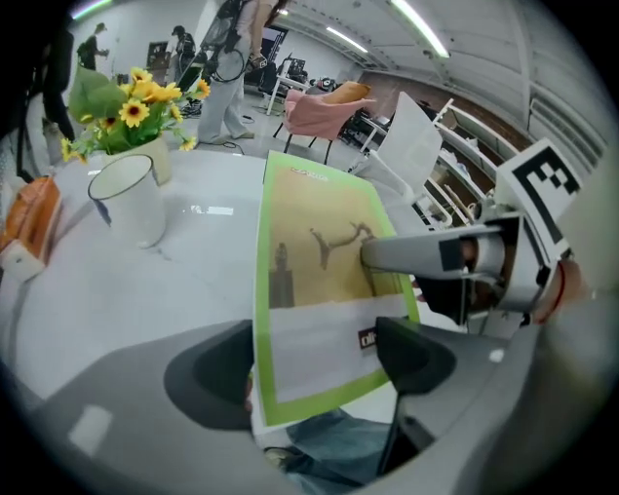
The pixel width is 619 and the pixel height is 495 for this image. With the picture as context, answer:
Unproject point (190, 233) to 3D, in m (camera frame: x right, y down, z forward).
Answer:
(-0.164, -0.019, 0.172)

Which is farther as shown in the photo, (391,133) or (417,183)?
(417,183)

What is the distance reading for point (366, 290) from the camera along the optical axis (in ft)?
0.369

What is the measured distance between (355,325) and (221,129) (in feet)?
6.728

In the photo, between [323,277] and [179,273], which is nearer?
[323,277]

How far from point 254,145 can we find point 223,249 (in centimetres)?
154.2

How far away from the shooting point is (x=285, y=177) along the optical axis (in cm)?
11.6

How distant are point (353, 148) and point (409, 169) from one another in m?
3.019

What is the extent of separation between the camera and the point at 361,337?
3.53 inches

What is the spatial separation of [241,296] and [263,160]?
1.100 feet

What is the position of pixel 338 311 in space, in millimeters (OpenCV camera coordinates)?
(20, 43, 93)

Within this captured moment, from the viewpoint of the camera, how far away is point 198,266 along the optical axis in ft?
0.512

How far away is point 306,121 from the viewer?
1068mm

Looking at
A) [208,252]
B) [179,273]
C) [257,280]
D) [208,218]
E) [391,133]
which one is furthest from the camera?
[391,133]

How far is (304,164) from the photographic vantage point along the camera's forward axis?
5.67 inches

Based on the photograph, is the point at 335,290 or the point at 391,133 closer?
the point at 335,290

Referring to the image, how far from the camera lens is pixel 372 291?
0.114 meters

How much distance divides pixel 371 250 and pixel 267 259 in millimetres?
80

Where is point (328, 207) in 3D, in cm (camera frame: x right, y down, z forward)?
(1.9, -3.9, 13.9)

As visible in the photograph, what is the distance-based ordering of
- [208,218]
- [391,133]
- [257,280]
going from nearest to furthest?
[257,280], [208,218], [391,133]

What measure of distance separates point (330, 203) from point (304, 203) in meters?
0.035

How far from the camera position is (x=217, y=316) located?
0.137 m

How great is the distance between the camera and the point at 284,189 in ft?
0.367
